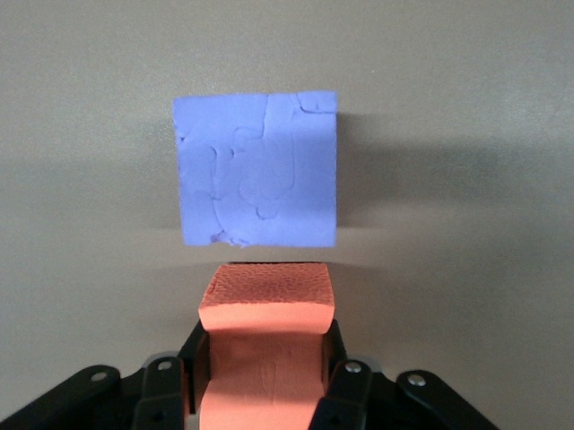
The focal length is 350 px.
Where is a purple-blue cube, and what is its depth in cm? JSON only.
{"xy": [259, 170], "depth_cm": 13.3}
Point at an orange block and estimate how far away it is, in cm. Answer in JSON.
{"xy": [265, 304], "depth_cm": 14.4}
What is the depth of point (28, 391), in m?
0.233
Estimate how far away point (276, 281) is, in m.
0.166
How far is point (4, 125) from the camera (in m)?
0.196
